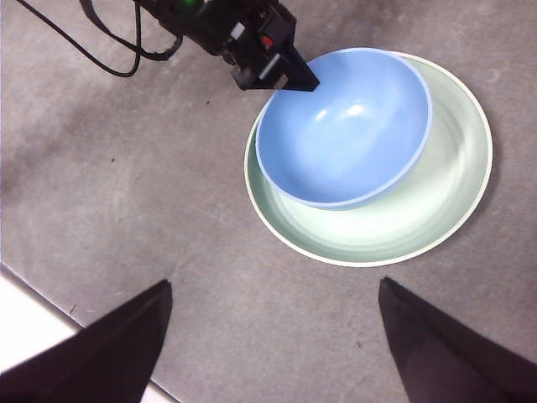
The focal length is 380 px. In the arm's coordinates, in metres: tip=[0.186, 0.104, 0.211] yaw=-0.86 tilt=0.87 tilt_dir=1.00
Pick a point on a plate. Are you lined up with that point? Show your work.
Plate: at (436, 193)
Where the gripper would land if it went straight down: (352, 345)
Gap right in the image ≈ 0.078 m
Gap up in the image ≈ 0.114 m
Image right, in the arm's axes = (cos(yaw), sin(yaw)) = (cos(-0.86), sin(-0.86)) = (0.652, -0.758)
Image up, in the arm's axes = (-sin(yaw), cos(yaw)) = (0.758, 0.652)
Move = gap right · image right + gap up · image up = 0.078 · (0.652, -0.758) + 0.114 · (0.758, 0.652) = (0.137, 0.015) m
Target = tip + move = (0.186, 0.104) + (0.137, 0.015) = (0.323, 0.119) m
Length of the move = √(0.137² + 0.015²) = 0.138 m
Lined up (within 0.02 m)? 0.138 ≥ 0.02, so no
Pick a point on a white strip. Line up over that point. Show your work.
White strip: at (25, 336)
Where the gripper would land if it went straight down: (352, 345)
Gap right in the image ≈ -0.308 m
Gap up in the image ≈ 0.010 m
Image right, in the arm's axes = (cos(yaw), sin(yaw)) = (cos(-0.86), sin(-0.86)) = (0.652, -0.758)
Image up, in the arm's axes = (-sin(yaw), cos(yaw)) = (0.758, 0.652)
Move = gap right · image right + gap up · image up = -0.308 · (0.652, -0.758) + 0.010 · (0.758, 0.652) = (-0.193, 0.240) m
Target = tip + move = (0.186, 0.104) + (-0.193, 0.240) = (-0.007, 0.344) m
Length of the move = √((-0.193)² + 0.240²) = 0.308 m
Lined up before the move (within 0.02 m)? 0.308 ≥ 0.02, so no
